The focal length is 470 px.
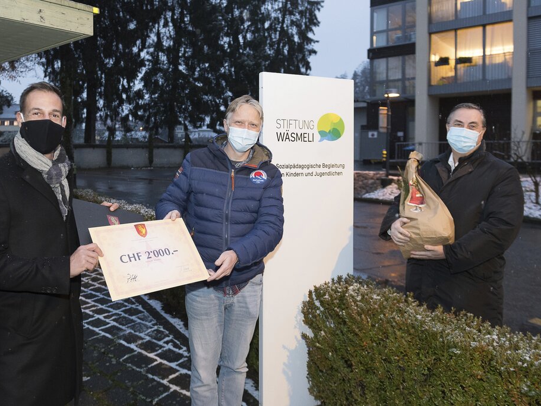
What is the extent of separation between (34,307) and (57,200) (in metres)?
0.55

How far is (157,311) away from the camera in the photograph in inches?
235

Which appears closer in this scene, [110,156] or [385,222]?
[385,222]

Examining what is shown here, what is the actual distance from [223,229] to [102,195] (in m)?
15.3

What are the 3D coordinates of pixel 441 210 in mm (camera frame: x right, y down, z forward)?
(1053, 48, 2880)

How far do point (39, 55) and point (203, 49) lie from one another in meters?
13.9

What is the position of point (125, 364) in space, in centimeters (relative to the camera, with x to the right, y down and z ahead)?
(-140, 155, 447)

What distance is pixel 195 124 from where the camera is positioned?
40135 mm

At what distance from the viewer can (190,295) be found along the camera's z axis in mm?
2972

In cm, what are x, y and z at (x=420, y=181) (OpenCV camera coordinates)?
(94, -13, 293)

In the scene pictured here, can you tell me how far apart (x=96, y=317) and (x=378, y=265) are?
5277 millimetres

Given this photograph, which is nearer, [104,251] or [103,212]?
[104,251]

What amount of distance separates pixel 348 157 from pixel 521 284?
5504 mm

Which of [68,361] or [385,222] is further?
[385,222]

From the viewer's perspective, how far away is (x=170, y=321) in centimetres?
558

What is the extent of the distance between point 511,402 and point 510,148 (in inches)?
838

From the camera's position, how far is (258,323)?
13.9ft

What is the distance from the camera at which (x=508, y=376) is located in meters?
2.16

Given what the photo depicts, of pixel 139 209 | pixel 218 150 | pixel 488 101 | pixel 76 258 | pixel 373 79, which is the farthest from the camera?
pixel 373 79

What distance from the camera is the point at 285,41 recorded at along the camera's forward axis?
128ft

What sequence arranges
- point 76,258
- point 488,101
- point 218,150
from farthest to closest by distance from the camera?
1. point 488,101
2. point 218,150
3. point 76,258

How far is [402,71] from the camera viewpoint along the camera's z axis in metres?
32.1

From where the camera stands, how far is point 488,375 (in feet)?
7.29
